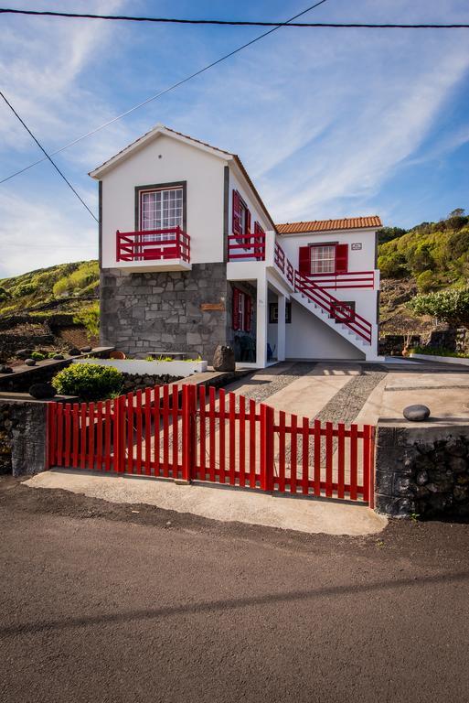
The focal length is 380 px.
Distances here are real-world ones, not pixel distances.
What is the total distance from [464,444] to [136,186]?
560 inches

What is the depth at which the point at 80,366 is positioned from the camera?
9617 millimetres

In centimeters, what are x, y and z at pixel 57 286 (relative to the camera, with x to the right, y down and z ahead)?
(-1559, -574, 3378)

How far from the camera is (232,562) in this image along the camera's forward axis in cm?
331

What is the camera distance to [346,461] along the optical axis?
5.32 m

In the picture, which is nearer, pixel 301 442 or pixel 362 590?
pixel 362 590

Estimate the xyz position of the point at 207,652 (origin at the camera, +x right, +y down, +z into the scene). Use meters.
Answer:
(-0.16, 1.83, 2.35)

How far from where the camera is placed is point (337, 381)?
1152cm

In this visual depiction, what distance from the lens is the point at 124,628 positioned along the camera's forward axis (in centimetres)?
255

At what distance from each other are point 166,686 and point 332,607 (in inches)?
48.7

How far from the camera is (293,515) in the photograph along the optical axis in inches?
164

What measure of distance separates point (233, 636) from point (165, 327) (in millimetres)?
12266

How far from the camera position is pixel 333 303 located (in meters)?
18.8

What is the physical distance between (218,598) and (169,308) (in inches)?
473

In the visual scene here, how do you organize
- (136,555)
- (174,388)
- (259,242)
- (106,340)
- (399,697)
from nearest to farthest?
(399,697) → (136,555) → (174,388) → (106,340) → (259,242)

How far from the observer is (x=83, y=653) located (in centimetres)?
236

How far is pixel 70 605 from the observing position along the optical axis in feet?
9.15

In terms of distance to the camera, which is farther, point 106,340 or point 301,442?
point 106,340

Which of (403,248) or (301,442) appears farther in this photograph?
(403,248)

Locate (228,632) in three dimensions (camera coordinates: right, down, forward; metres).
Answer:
(-0.04, 1.83, 2.51)

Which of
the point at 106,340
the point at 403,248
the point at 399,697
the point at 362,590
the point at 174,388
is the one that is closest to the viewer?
the point at 399,697

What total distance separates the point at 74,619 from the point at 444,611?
8.45 ft

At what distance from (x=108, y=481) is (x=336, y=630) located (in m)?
3.59
